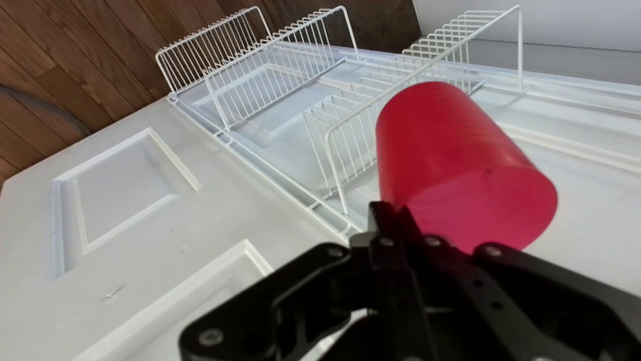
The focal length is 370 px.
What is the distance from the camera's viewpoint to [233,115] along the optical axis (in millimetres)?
725

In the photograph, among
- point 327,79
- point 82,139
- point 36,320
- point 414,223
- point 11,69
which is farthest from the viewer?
point 82,139

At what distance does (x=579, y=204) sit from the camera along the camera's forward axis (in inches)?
12.93

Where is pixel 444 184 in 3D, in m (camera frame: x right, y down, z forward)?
(0.049, 0.001, 0.148)

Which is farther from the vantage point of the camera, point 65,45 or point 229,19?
point 229,19

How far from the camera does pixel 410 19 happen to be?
4.446 feet

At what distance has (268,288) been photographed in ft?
0.334

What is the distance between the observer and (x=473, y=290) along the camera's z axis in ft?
0.309

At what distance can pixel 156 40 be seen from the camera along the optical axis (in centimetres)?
94.6

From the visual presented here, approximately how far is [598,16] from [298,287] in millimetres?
1073

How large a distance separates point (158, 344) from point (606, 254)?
40.2 centimetres

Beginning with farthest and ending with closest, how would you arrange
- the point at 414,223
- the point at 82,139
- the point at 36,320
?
the point at 82,139
the point at 36,320
the point at 414,223

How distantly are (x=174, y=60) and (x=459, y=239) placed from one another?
96.9 cm

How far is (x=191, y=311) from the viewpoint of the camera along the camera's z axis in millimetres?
381

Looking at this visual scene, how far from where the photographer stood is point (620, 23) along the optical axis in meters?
0.826

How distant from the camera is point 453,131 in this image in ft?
0.538

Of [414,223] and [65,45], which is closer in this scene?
[414,223]

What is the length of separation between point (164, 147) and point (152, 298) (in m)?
0.395

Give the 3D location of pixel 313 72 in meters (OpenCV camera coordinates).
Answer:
(-0.019, -0.227, 0.757)

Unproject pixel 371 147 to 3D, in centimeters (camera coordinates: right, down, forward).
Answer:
(6.6, -4.8, 50.4)

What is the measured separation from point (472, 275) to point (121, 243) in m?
0.525

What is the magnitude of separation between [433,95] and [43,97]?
990 mm
